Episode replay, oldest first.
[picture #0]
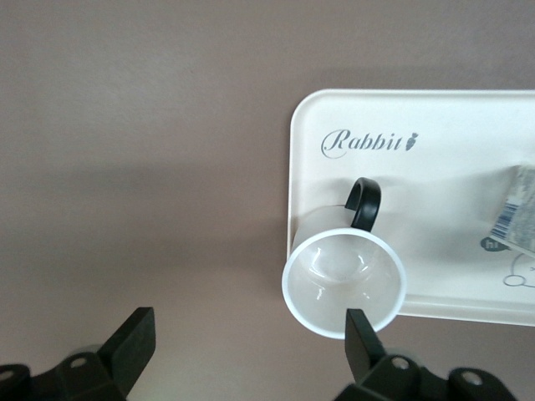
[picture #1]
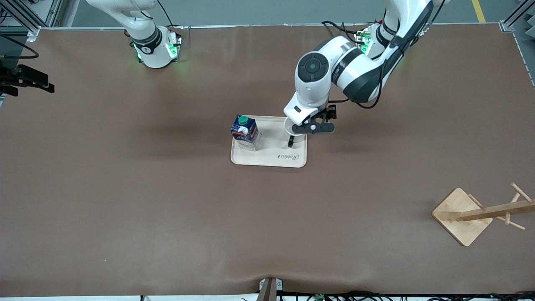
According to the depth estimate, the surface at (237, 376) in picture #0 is 39.8 cm from the camera.
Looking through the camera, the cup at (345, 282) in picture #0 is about 34.0 cm away.
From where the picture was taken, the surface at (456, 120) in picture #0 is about 28.9 cm away.
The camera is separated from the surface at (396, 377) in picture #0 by 9.8 cm.
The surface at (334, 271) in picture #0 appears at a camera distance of 34.0 cm.
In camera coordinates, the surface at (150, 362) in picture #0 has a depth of 41.2 cm.
